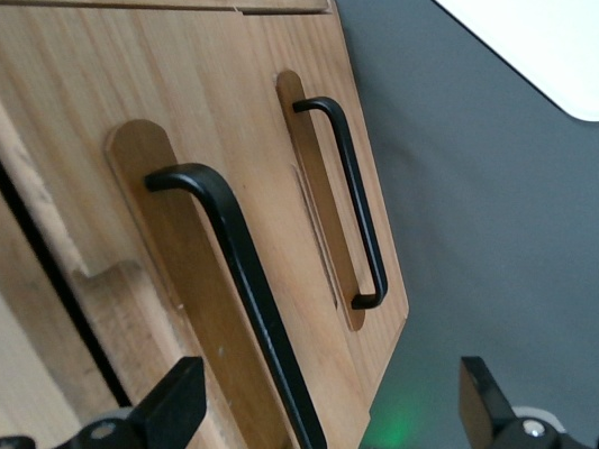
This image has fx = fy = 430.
In the direction the gripper is pointing, how far off is the thin black bar handle located at <196, 179>?
0.017 m
What translation, sideways and vertical only, points the jaws at the thin black bar handle located at <196, 179>?
[a] 0.051 m to the right and 0.066 m up
[b] 0.051 m to the right and 0.066 m down
[c] 0.051 m to the left and 0.066 m down
[d] 0.051 m to the left and 0.066 m up
d
